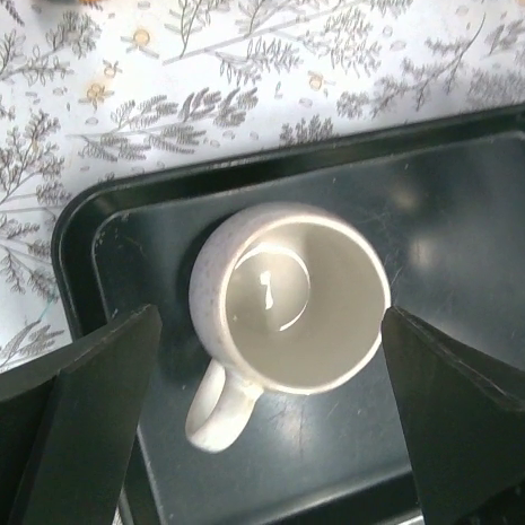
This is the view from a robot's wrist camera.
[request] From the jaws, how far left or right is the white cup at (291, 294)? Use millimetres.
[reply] 10 millimetres to the right
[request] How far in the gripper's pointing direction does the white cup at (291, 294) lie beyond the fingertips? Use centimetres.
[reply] Approx. 7.2 centimetres
